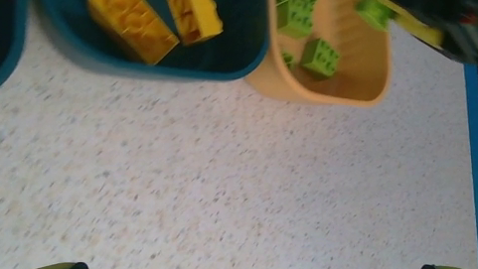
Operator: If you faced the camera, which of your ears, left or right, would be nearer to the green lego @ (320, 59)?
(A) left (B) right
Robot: A
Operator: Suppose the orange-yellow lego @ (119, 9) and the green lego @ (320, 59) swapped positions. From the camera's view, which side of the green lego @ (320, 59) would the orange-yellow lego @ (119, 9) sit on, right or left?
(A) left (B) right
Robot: B
